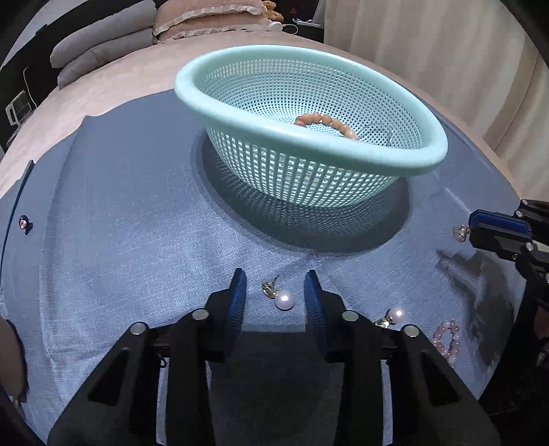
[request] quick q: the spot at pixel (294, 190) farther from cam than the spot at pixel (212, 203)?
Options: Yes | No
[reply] No
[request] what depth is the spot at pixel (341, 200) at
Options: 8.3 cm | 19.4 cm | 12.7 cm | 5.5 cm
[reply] 12.7 cm
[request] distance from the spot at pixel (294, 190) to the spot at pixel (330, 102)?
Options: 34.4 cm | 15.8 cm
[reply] 15.8 cm
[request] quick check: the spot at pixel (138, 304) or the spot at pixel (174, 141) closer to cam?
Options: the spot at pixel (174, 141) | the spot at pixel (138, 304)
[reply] the spot at pixel (138, 304)
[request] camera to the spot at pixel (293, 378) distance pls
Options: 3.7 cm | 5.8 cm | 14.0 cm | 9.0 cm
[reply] 9.0 cm
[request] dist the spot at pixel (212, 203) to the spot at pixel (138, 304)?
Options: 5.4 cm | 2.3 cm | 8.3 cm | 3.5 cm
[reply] 8.3 cm
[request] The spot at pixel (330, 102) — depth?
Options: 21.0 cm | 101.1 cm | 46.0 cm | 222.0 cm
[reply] 21.0 cm
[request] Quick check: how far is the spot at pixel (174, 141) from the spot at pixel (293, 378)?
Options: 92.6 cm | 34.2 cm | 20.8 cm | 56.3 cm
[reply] 20.8 cm
